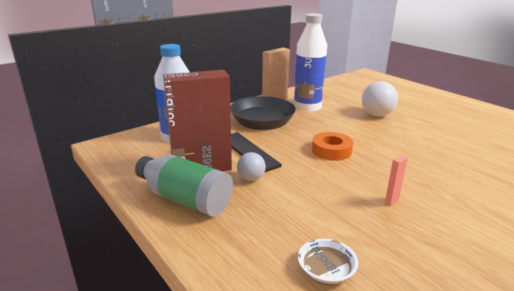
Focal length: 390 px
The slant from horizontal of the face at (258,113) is 0 deg.
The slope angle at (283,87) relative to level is 90 deg.
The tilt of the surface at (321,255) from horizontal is 0 deg.
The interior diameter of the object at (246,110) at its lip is 5 inches.
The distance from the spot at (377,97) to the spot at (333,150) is 7 inches.
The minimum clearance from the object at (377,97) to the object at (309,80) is 3 inches.
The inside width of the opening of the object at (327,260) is 2 inches.
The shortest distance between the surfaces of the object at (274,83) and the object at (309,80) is 1 inch.
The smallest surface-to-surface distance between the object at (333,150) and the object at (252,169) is 4 inches.
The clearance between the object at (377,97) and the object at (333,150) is 5 inches.
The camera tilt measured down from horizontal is 27 deg.
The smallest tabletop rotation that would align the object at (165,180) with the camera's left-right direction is 31 deg.
